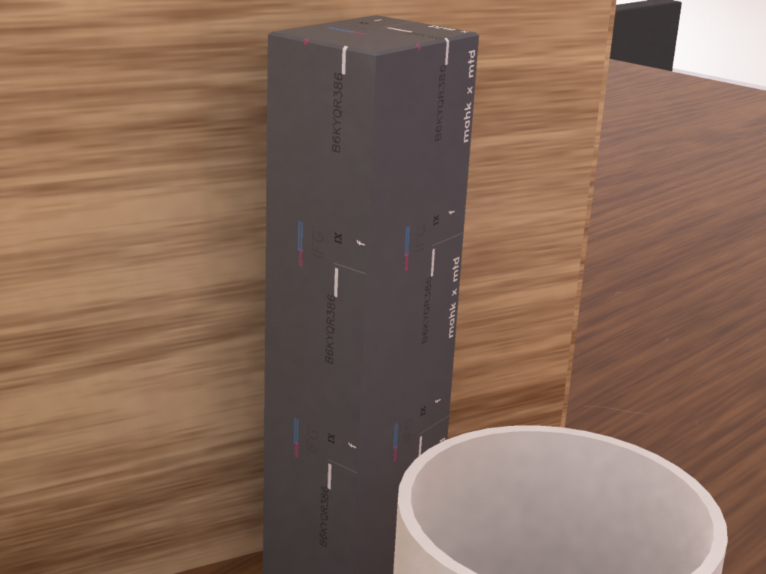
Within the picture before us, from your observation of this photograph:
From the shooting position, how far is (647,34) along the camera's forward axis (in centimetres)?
331.3

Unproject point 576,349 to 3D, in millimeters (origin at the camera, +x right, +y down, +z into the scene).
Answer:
(98, 32, 584)

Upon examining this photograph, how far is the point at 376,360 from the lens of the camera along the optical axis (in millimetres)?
331

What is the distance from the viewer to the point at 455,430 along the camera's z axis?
0.438m

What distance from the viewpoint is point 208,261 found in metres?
0.362

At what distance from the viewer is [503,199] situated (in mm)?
409

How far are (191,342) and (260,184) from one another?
5.5 cm

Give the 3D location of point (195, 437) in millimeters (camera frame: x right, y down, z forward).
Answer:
(-62, 50, 383)

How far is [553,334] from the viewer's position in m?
0.444

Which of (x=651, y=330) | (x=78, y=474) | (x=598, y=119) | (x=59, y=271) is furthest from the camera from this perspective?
(x=651, y=330)

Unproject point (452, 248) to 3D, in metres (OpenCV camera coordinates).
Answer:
(0.021, -0.012, 0.348)

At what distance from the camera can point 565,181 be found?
1.377 feet

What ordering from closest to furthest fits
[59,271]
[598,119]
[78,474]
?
[59,271], [78,474], [598,119]

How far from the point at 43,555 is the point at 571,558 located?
17.1cm

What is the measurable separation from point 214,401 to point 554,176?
0.145 meters

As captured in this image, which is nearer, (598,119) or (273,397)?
(273,397)

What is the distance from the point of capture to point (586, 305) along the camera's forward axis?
0.638 m

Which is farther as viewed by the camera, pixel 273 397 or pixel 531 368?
pixel 531 368

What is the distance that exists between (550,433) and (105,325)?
141 millimetres

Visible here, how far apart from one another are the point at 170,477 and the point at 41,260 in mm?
91

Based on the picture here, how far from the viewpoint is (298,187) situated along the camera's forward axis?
0.322m

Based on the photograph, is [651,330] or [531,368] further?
[651,330]

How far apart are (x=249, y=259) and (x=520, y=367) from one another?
0.126 metres
